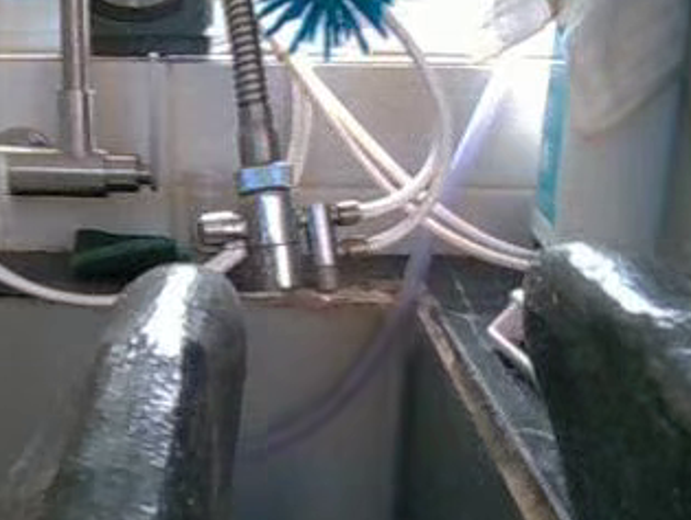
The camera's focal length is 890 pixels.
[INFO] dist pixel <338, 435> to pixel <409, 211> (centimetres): 20
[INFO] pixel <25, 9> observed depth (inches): 21
